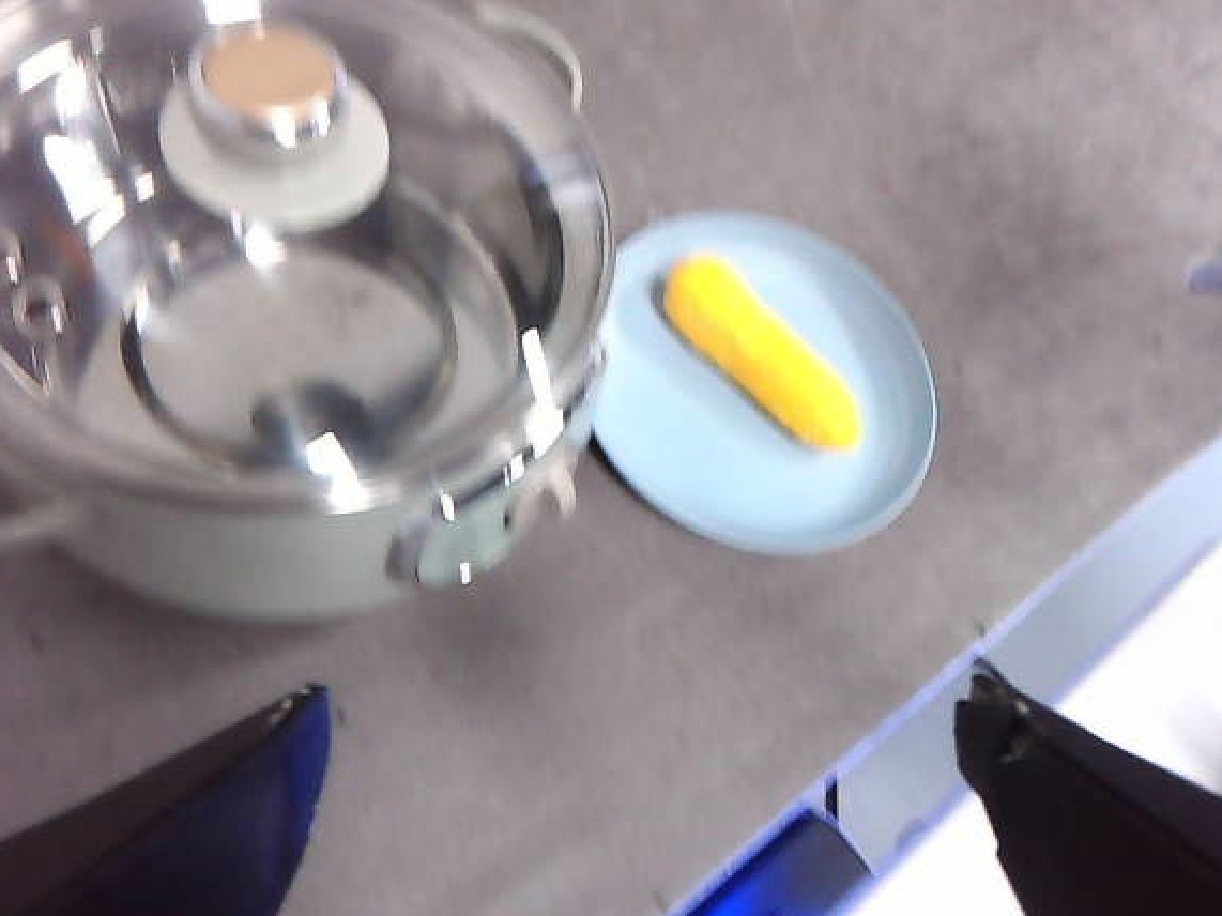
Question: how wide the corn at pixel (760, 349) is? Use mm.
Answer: 41 millimetres.

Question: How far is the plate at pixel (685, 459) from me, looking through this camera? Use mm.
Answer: 498 millimetres.

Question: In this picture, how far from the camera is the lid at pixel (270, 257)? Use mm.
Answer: 446 millimetres.

